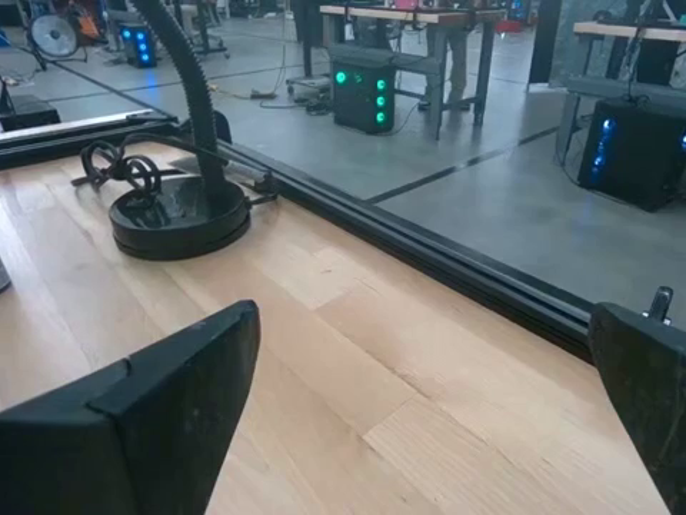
1. Let me know the depth of the spot at (416, 47). Answer in meters.
About 3.54 metres.
2. Please determine whether the spot at (47, 46) is closer to the camera than the spot at (649, 252). Write 1 for yes and 0 for no.
0
3. Tell me how far into the scene the spot at (640, 43) sits, measured from the camera. Answer in meters.
It's roughly 2.27 metres from the lens.
